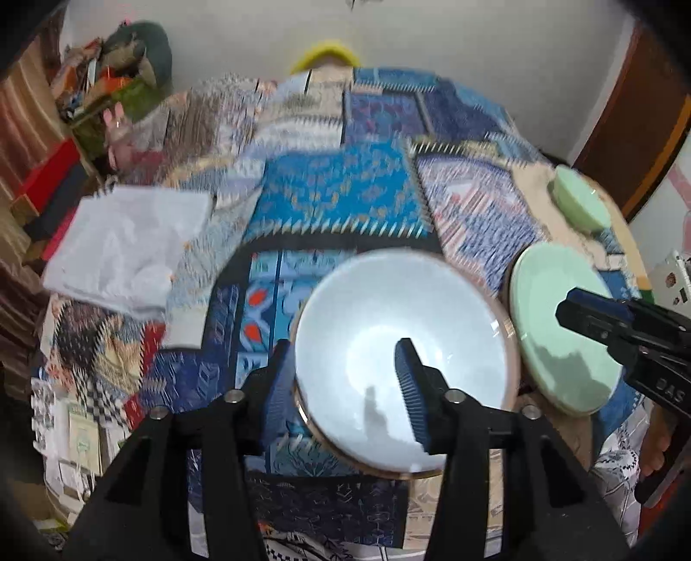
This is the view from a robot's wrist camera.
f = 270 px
Along the depth axis, the surface at (315, 170) lies beyond the surface at (375, 360) by 15 centimeters.
Along the camera's viewing axis, the surface at (556, 402) is 15 centimeters out.
From where the picture was taken, the surface at (213, 101) is about 61 centimeters away.
The distance separating the surface at (315, 170) and the surface at (202, 319) is roughly 23 centimeters.
